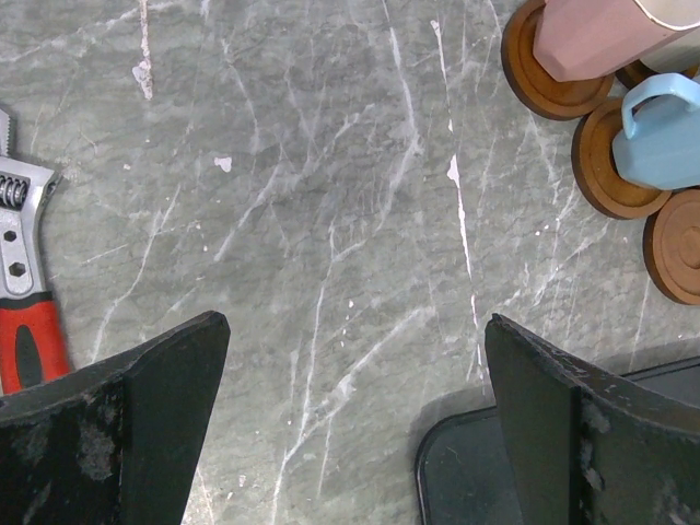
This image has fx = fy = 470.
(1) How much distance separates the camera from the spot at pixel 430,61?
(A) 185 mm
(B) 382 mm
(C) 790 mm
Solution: (B)
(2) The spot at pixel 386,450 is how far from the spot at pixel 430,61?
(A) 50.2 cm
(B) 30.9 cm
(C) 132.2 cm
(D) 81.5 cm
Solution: (B)
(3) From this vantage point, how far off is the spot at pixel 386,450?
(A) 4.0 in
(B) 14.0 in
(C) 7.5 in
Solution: (B)
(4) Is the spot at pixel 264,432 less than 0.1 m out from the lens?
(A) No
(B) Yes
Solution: (A)
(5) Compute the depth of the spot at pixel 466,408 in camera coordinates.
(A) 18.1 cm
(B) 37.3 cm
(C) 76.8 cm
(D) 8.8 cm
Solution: (B)
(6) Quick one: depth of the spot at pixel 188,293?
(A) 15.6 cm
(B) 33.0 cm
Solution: (B)
